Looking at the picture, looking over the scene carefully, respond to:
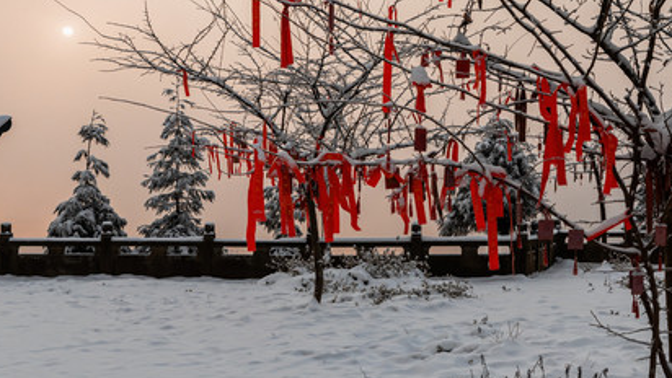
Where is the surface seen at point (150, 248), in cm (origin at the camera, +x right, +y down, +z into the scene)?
(-476, 152, 1928)

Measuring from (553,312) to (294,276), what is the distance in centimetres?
612

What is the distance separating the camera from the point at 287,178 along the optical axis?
205 inches

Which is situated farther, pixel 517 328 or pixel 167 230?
pixel 167 230

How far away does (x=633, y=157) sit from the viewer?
4.48 metres

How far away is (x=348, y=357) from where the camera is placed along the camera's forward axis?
8721 mm

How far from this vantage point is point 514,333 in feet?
31.1

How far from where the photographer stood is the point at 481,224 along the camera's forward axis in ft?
15.5

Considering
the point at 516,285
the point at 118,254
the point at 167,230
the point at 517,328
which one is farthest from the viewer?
the point at 167,230

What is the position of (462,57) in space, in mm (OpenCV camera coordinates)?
(789, -821, 4619)

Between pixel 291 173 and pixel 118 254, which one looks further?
pixel 118 254

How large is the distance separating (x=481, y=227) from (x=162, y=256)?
1491cm

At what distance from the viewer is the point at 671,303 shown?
4637mm

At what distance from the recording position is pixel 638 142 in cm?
432

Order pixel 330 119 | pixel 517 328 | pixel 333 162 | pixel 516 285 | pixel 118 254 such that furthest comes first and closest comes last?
pixel 118 254 → pixel 516 285 → pixel 330 119 → pixel 517 328 → pixel 333 162

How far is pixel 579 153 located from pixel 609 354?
4.67 meters

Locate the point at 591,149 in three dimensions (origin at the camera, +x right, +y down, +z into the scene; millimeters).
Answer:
(1674, -263, 4866)

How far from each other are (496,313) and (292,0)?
798 centimetres

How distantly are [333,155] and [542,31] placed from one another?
5.15 feet

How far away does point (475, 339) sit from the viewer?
9.14 meters

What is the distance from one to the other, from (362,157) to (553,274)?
1472cm

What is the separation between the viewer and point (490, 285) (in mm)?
16497
